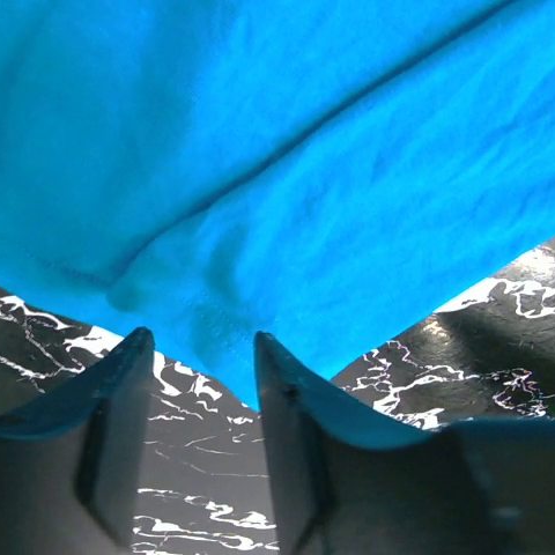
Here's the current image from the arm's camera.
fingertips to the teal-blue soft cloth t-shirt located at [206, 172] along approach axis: 0.029 metres
